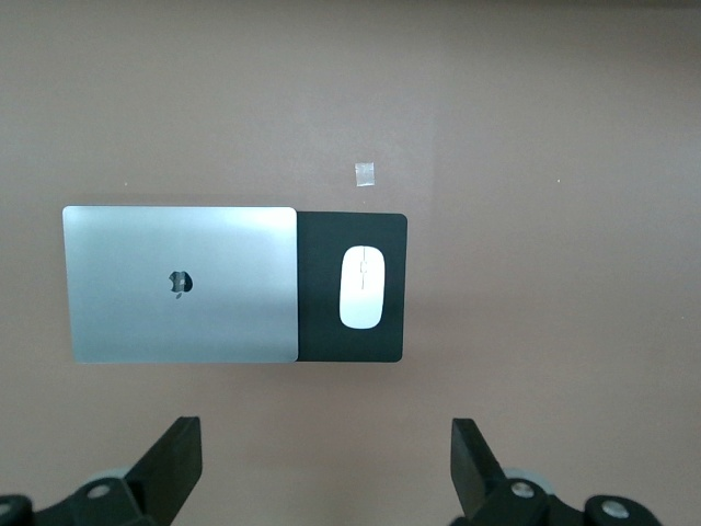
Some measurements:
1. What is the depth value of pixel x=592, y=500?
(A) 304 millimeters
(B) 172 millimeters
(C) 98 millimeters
C
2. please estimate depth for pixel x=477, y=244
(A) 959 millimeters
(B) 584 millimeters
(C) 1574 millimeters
B
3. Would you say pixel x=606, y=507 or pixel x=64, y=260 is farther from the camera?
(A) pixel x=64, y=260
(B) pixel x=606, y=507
A
